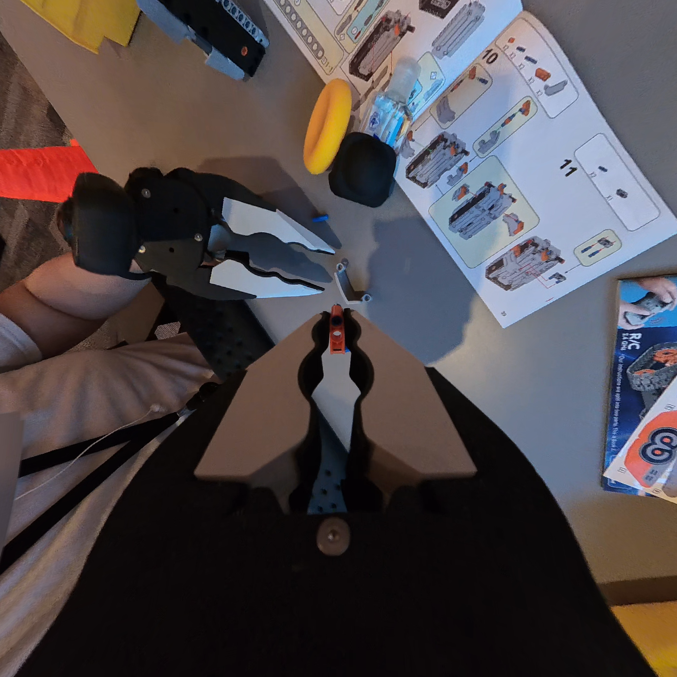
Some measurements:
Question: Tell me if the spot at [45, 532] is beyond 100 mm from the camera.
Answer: yes

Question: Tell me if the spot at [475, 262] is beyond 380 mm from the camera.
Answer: no

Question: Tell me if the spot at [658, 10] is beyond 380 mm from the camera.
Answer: no

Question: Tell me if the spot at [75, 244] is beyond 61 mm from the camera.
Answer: yes

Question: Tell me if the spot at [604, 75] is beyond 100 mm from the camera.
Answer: yes

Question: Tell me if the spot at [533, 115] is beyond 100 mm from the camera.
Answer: yes

